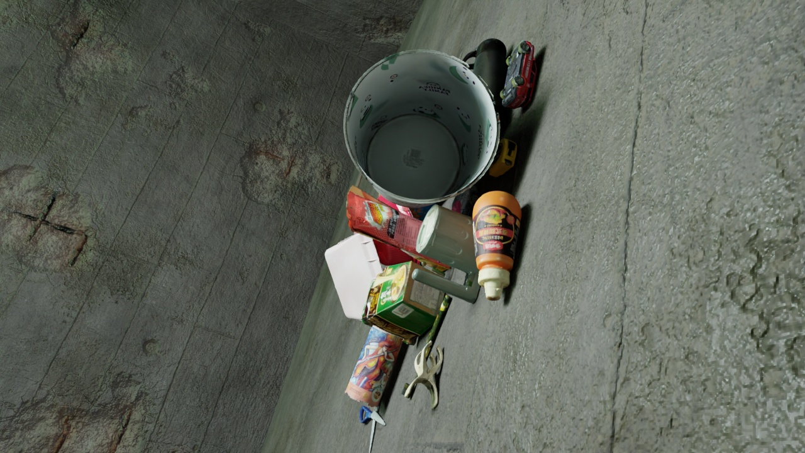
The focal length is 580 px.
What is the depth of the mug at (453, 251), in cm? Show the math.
Edge pixels: (445, 208), (446, 293)
Actual size across the view ≈ 12.8 cm
Size in pixels = √((446 − 445)² + (293 − 208)²) = 85 px
Distance = focal length × actual size ÷ size in pixels = 580 × 12.8 ÷ 85 = 87.3 cm
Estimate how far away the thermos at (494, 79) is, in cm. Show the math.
Edge pixels: (466, 53), (505, 131)
Actual size across the view ≈ 16.4 cm
Size in pixels = √((505 − 466)² + (131 − 53)²) = 87 px
Distance = focal length × actual size ÷ size in pixels = 580 × 16.4 ÷ 87 = 109.3 cm
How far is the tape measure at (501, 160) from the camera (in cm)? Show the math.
Edge pixels: (510, 140), (496, 177)
Actual size across the view ≈ 6.3 cm
Size in pixels = √((510 − 496)² + (177 − 140)²) = 40 px
Distance = focal length × actual size ÷ size in pixels = 580 × 6.3 ÷ 40 = 91.3 cm
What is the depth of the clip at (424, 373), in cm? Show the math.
Edge pixels: (432, 340), (409, 398)
Actual size across the view ≈ 9.5 cm
Size in pixels = √((432 − 409)² + (398 − 340)²) = 62 px
Distance = focal length × actual size ÷ size in pixels = 580 × 9.5 ÷ 62 = 88.9 cm
